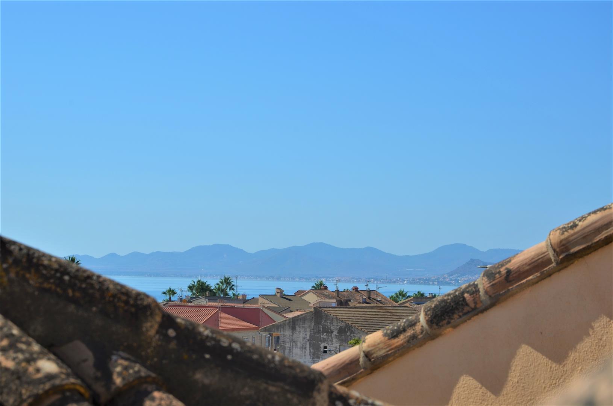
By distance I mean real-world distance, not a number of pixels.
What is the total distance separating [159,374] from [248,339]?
39.5 metres

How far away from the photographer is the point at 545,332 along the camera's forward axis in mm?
4000

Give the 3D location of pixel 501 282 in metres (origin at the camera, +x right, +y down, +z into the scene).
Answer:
(1.31, 0.53, 4.16)

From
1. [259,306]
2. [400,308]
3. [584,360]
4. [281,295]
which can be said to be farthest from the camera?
[281,295]

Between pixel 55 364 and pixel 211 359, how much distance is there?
0.65 m

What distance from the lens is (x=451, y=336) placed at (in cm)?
433

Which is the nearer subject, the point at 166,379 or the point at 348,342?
the point at 166,379

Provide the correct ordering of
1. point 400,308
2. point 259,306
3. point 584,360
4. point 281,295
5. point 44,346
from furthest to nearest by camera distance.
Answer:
point 281,295
point 259,306
point 400,308
point 584,360
point 44,346

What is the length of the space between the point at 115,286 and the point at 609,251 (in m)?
3.00

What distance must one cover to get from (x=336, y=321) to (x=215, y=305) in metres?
17.8

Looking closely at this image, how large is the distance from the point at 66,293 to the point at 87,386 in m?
0.40

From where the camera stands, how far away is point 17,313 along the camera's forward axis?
8.02 ft

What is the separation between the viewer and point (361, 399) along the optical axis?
2.74 meters

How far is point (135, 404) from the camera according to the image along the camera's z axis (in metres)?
2.30

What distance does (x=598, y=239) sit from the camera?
390 cm

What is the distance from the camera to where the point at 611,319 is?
3.84 m

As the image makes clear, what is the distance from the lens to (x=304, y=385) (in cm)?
270

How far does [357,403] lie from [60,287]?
1.35m

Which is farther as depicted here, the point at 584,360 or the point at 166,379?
the point at 584,360

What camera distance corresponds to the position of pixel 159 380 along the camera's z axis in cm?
250

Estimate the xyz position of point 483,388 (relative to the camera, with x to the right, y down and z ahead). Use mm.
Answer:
(1181, 1240, 4145)

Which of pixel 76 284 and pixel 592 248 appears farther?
pixel 592 248

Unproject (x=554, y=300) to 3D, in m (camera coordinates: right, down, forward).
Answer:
(1.61, 0.63, 4.03)
